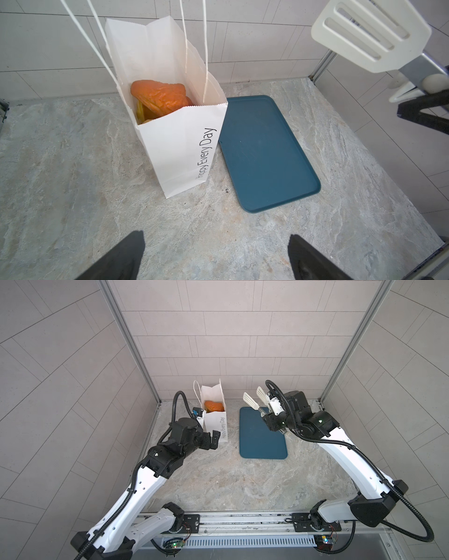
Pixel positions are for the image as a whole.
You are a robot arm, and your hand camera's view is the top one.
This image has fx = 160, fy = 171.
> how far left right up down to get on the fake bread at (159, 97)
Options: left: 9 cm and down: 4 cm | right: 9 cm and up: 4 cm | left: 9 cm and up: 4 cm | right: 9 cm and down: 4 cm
left: 9 cm and up: 4 cm
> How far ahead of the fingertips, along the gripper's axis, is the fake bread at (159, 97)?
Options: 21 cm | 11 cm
21 cm
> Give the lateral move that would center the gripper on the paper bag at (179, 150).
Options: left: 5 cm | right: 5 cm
left: 5 cm
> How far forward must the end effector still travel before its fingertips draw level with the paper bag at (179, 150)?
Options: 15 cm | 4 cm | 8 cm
15 cm
